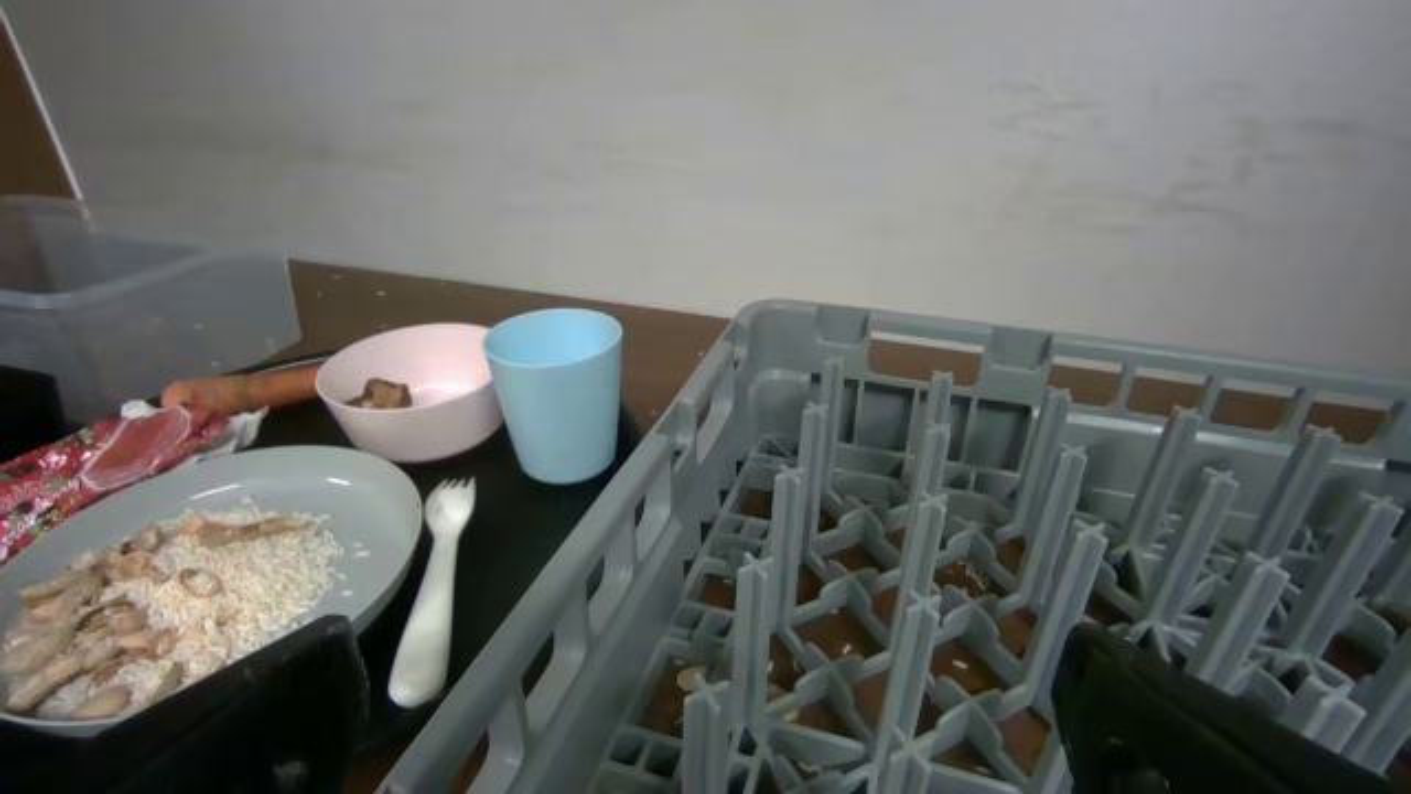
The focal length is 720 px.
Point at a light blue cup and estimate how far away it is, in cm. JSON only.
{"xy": [541, 400], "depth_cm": 38.0}
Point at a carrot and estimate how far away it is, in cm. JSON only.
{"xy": [267, 389], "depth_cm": 48.6}
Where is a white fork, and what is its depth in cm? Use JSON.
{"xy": [424, 651], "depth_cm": 30.3}
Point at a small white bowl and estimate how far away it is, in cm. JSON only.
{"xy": [428, 356], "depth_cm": 49.6}
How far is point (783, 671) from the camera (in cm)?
30.2
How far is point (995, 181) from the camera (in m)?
0.540
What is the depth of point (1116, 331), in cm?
55.8
